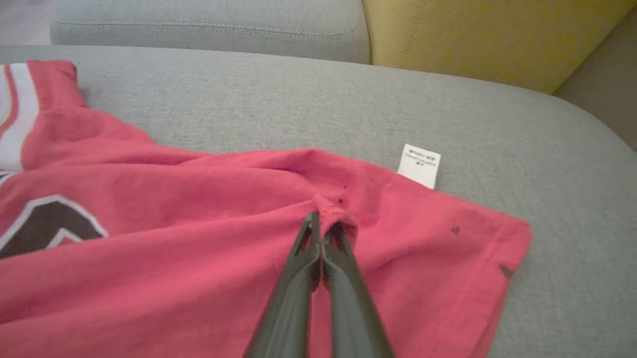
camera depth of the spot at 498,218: 14cm
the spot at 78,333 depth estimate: 9cm
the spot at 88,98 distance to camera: 19cm
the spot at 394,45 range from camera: 38cm
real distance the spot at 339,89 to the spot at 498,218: 17cm
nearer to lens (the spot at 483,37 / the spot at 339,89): The spot at 339,89
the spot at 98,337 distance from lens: 9cm
